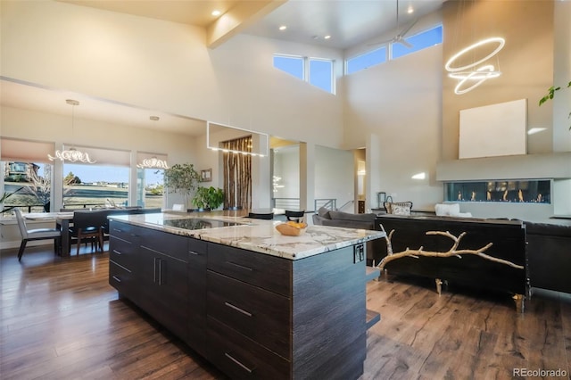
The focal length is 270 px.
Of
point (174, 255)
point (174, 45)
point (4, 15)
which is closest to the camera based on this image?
point (174, 255)

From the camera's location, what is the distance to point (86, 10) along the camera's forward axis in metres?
3.88

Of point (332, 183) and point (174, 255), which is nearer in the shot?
point (174, 255)

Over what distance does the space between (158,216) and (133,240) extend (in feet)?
2.04

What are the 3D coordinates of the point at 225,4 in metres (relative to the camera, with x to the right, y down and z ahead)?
(-0.98, -3.02, 4.36)

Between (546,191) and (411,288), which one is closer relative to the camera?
(411,288)

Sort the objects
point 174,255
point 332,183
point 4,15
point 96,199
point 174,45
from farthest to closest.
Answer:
point 332,183
point 96,199
point 174,45
point 4,15
point 174,255

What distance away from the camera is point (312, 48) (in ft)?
26.1

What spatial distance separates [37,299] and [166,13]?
448cm

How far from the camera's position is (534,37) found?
568 cm

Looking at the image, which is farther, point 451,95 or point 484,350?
point 451,95

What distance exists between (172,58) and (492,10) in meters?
7.20

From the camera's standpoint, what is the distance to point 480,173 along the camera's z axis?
20.2ft

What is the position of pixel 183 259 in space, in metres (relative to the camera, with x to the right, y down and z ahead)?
(-0.75, 0.51, 1.96)

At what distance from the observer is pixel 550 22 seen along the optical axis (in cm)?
546

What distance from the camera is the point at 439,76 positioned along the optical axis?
7.13m

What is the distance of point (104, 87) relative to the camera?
4.04m

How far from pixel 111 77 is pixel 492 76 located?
671cm

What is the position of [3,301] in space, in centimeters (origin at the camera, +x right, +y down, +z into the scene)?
(-310, 122, 292)

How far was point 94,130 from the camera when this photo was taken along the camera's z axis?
6746 millimetres

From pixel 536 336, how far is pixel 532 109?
5.52 metres

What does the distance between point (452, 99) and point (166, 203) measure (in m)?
8.56

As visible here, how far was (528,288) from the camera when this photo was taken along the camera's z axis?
2.92 m
